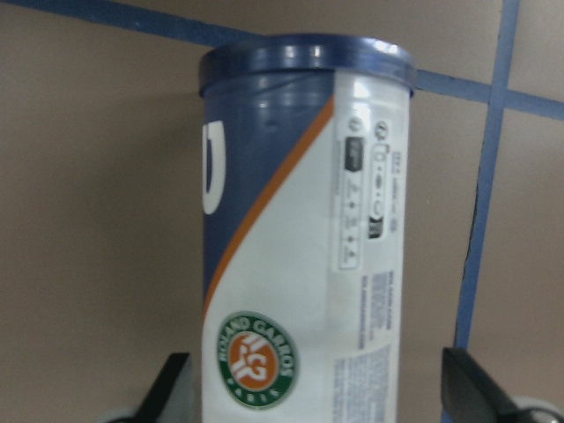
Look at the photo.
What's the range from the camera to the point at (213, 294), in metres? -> Maybe 0.134 metres.
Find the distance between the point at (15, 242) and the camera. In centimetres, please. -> 16.6 centimetres or so.
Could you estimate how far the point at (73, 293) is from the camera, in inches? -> It's roughly 6.8 inches from the lens.
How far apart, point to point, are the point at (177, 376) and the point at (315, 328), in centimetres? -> Estimated: 4.6 centimetres.
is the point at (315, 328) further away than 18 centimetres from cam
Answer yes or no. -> No
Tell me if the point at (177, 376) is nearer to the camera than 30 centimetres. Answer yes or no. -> Yes
